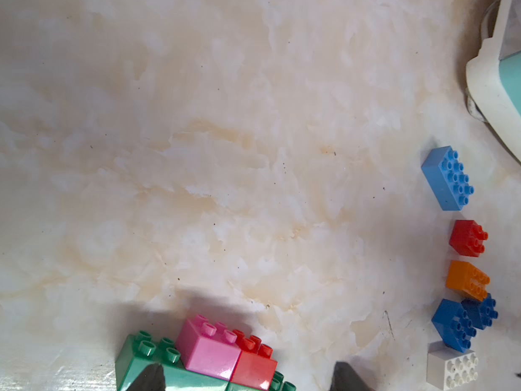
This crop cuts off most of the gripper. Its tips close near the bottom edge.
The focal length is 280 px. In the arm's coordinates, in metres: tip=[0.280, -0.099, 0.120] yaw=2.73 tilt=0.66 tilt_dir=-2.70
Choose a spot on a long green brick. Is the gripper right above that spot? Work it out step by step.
Long green brick: at (194, 390)
Going straight down, the gripper lands at: (171, 304)
Error right in the image ≈ 0.006 m
Error up in the image ≈ -0.042 m
Image right, in the arm's axes = (cos(yaw), sin(yaw)) = (cos(2.73), sin(2.73)) = (-0.916, 0.400)
Image up, in the arm's axes = (-sin(yaw), cos(yaw)) = (-0.400, -0.916)
Move = error right * image right + error up * image up = 0.006 * (-0.916, 0.400) + (-0.042) * (-0.400, -0.916) = (0.011, 0.041) m
New position = tip + move = (0.280, -0.099) + (0.011, 0.041) = (0.291, -0.058) m
Distance to move = sqrt(0.011^2 + 0.041^2) = 0.042 m
Lined up (within 0.02 m)? 0.042 >= 0.02, so no
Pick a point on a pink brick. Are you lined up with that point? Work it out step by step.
Pink brick: at (205, 343)
Going straight down, the gripper lands at: (171, 304)
Error right in the image ≈ 0.014 m
Error up in the image ≈ -0.017 m
Image right, in the arm's axes = (cos(yaw), sin(yaw)) = (cos(2.73), sin(2.73)) = (-0.916, 0.400)
Image up, in the arm's axes = (-sin(yaw), cos(yaw)) = (-0.400, -0.916)
Move = error right * image right + error up * image up = 0.014 * (-0.916, 0.400) + (-0.017) * (-0.400, -0.916) = (-0.006, 0.021) m
New position = tip + move = (0.280, -0.099) + (-0.006, 0.021) = (0.274, -0.078) m
Distance to move = sqrt((-0.006)^2 + 0.021^2) = 0.022 m
Lined up (within 0.02 m)? 0.022 >= 0.02, so no
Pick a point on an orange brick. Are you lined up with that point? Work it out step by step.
Orange brick: at (467, 279)
Going straight down, the gripper lands at: (171, 304)
Error right in the image ≈ 0.336 m
Error up in the image ≈ -0.013 m (measured in the arm's xy plane; from this camera angle, the point appears above the landing spot)
Image right, in the arm's axes = (cos(yaw), sin(yaw)) = (cos(2.73), sin(2.73)) = (-0.916, 0.400)
Image up, in the arm's axes = (-sin(yaw), cos(yaw)) = (-0.400, -0.916)
Move = error right * image right + error up * image up = 0.336 * (-0.916, 0.400) + (-0.013) * (-0.400, -0.916) = (-0.303, 0.146) m
New position = tip + move = (0.280, -0.099) + (-0.303, 0.146) = (-0.023, 0.047) m
Distance to move = sqrt((-0.303)^2 + 0.146^2) = 0.336 m
Lined up (within 0.02 m)? 0.336 >= 0.02, so no
